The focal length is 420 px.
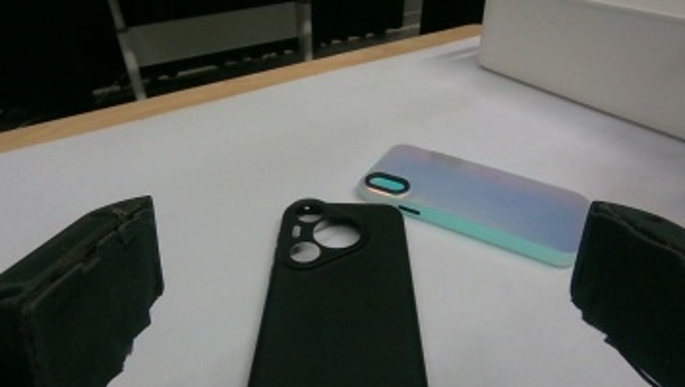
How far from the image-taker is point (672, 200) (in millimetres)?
302

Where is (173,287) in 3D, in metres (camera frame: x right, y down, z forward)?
(-0.095, 0.053, 0.231)

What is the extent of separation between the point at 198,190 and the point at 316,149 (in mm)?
103

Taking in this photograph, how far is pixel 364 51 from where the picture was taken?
2.068ft

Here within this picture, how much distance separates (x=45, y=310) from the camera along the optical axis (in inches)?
2.30

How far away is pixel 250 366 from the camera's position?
7.61 inches

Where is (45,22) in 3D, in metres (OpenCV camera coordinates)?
(-0.989, -0.571, 1.360)

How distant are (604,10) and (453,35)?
303 millimetres

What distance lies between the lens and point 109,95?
180.4 centimetres

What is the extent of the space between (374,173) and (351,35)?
8.162ft

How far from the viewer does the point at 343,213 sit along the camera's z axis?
0.270 m

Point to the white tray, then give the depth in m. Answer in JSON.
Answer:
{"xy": [614, 55], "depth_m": 0.384}

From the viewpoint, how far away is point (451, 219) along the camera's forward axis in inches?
10.82

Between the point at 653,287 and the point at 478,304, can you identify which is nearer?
the point at 653,287

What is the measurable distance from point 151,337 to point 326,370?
0.298 ft

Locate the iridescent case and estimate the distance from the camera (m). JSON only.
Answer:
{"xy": [482, 202], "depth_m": 0.291}

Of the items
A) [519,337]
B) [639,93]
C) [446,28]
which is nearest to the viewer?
[519,337]

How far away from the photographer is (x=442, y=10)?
1510 mm

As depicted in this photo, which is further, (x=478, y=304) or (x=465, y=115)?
(x=465, y=115)
